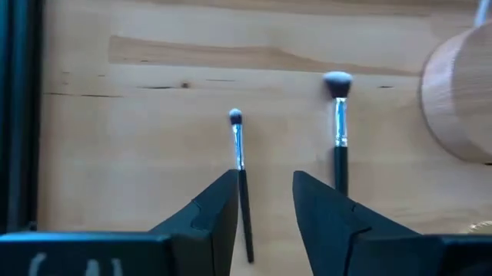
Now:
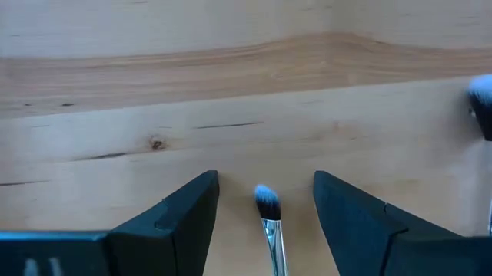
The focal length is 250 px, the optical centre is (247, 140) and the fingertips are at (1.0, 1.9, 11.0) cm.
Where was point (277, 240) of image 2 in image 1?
[237, 136]
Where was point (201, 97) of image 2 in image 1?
[208, 66]
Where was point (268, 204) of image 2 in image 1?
[236, 117]
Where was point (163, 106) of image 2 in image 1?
[190, 68]
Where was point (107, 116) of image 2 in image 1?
[163, 69]
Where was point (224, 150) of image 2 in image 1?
[217, 91]
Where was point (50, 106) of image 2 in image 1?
[135, 60]
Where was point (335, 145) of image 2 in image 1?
[266, 95]
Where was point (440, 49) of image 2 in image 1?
[309, 60]
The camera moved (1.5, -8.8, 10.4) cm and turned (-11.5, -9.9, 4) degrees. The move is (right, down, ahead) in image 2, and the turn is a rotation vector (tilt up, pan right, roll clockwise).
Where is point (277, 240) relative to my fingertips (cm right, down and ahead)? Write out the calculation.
Same point in image 1: (237, 136)
Lens distortion: small
Corrected for the turn = (237, 136) rotated by (11.5, 9.9, -4) degrees = (279, 84)
Disparity in y = 84 - 240 = -156 px
Pixels from centre = 84 - 140 = -56 px
Depth = (focal length * move down - pixels from centre * move ahead) / disparity = (250 * (-8.8) - (-56) * 10.4) / (-156) = (-2200 - (-582.4)) / (-156) = -1617.6 / (-156) = 10.4 cm
Right of the camera = (x - centre x) * depth / focal length = (277 - 247) * 10.4 / 250 = 1.2 cm
Down from the camera = (y - centre y) * depth / focal length = (240 - 140) * 10.4 / 250 = 4.2 cm
From the fingertips = (right, down, depth) - fingertips = (1.2, 4.2, 10.4) - (1.0, 1.9, 11.0) = (0.2, 2.3, -0.6) cm
Would closing now pinch that exact spot? no
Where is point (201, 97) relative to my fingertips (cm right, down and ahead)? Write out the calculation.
Same point in image 1: (208, 66)
Lens distortion: small
Corrected for the turn = (208, 66) rotated by (11.5, 9.9, -4) degrees = (243, 10)
Disparity in y = 10 - 97 = -87 px
Pixels from centre = 10 - 140 = -130 px
Depth = (focal length * move down - pixels from centre * move ahead) / disparity = (250 * (-8.8) - (-130) * 10.4) / (-87) = (-2200 - (-1352)) / (-87) = -848 / (-87) = 9.7 cm
Right of the camera = (x - centre x) * depth / focal length = (201 - 247) * 9.7 / 250 = -1.8 cm
Down from the camera = (y - centre y) * depth / focal length = (97 - 140) * 9.7 / 250 = -1.7 cm
From the fingertips = (right, down, depth) - fingertips = (-1.8, -1.7, 9.7) - (1.0, 1.9, 11.0) = (-2.8, -3.6, -1.3) cm
Would closing now pinch that exact spot? no
